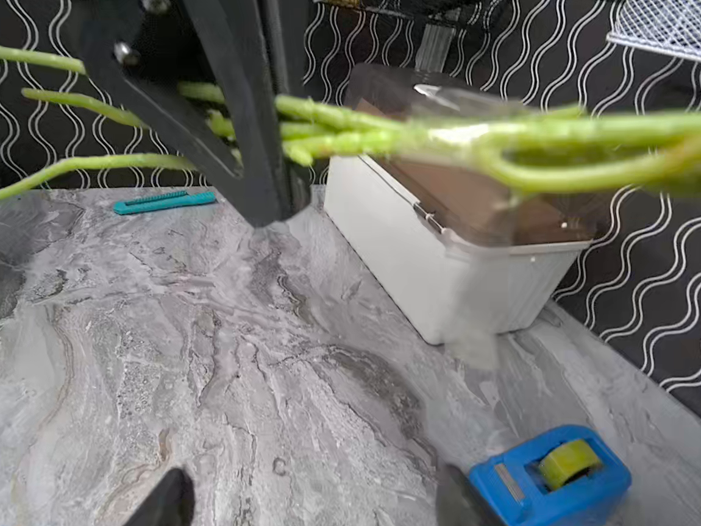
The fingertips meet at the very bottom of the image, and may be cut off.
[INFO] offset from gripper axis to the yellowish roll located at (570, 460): right: 7.4 in; down: 6.8 in
